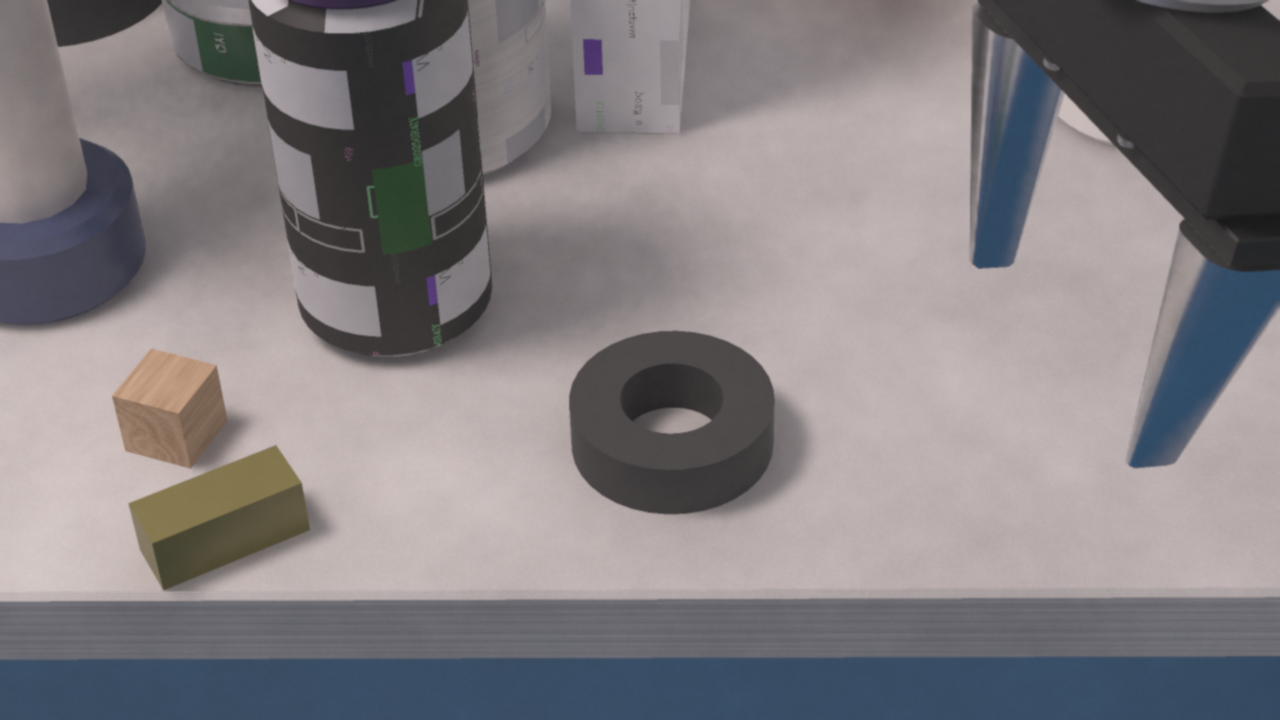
The depth of the cube located at [170, 408] is 671 mm.
The block located at [219, 517] lies at roughly 641 mm from the camera.
The distance between the camera and pixel [145, 256] comes out to 765 mm.
